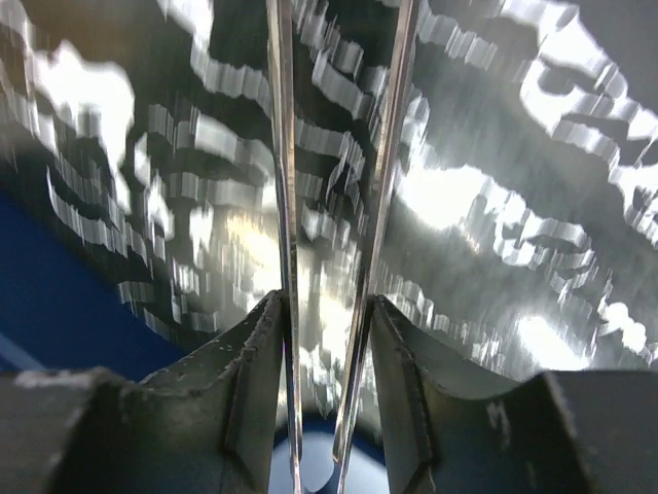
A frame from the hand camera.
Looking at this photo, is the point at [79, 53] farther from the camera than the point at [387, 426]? yes
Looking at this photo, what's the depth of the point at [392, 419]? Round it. approx. 10 centimetres
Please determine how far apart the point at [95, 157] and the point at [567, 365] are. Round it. approx. 23 centimetres
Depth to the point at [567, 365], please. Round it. approx. 19 centimetres
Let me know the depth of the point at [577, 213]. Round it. approx. 16 centimetres
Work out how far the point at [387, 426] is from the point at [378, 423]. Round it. approx. 11 centimetres
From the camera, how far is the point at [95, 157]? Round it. approx. 16 centimetres
